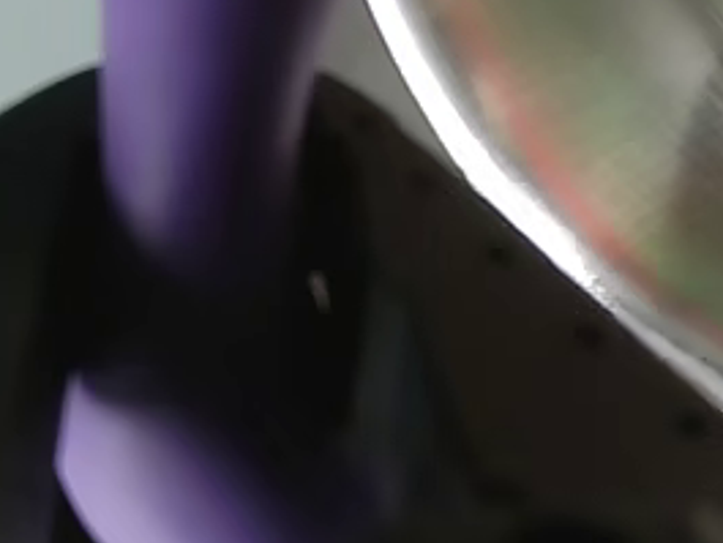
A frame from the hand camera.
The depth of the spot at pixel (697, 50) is 29 centimeters.
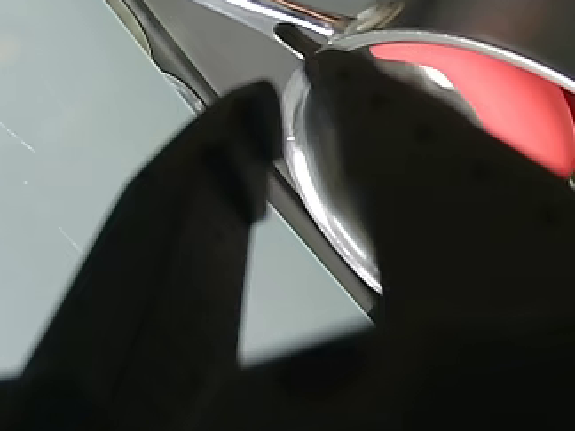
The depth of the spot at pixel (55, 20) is 54 centimeters.
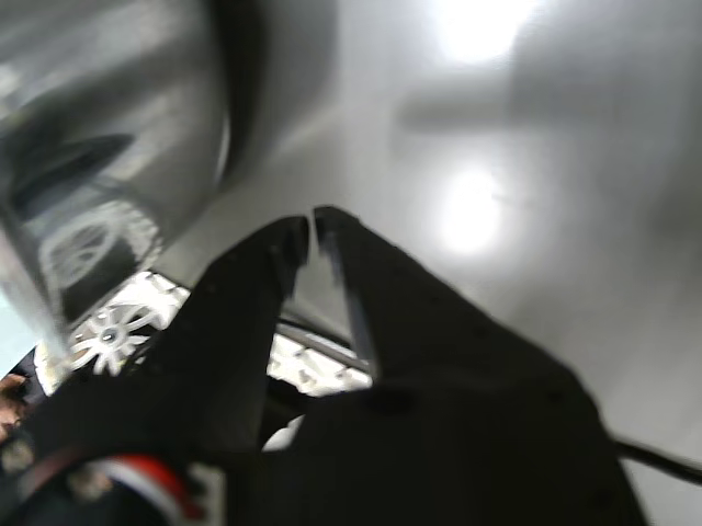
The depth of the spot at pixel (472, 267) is 16 centimeters.
